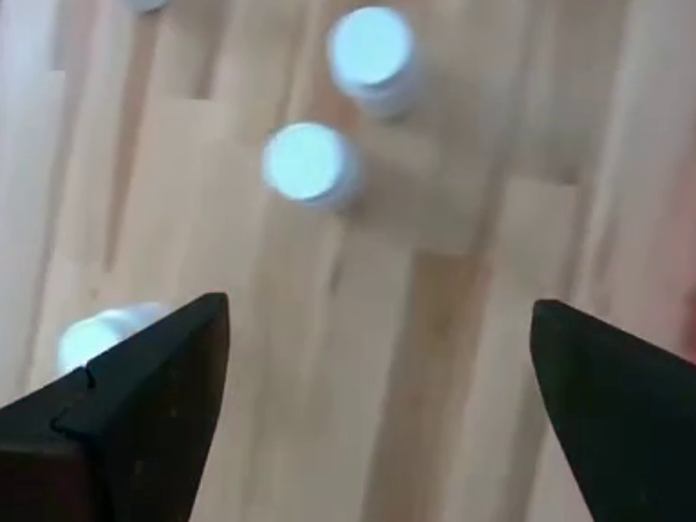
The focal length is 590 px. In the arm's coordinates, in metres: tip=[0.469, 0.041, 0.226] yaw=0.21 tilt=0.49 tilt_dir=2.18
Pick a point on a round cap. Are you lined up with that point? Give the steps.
Round cap: at (371, 38)
Where the gripper would land: (440, 302)
Error right in the image ≈ -0.025 m
Error up in the image ≈ 0.120 m
Image right, in the arm's axes = (cos(yaw), sin(yaw)) = (cos(0.21), sin(0.21)) = (0.978, 0.208)
Image up, in the arm's axes = (-sin(yaw), cos(yaw)) = (-0.208, 0.978)
Move = error right × image right + error up × image up = -0.025 × (0.978, 0.208) + 0.120 × (-0.208, 0.978) = (-0.049, 0.112) m
Goal = tip + move = (0.469, 0.041) + (-0.049, 0.112) = (0.420, 0.153) m
Length of the move = √((-0.049)² + 0.112²) = 0.122 m
Lined up (within 0.02 m)? 0.122 ≥ 0.02, so no
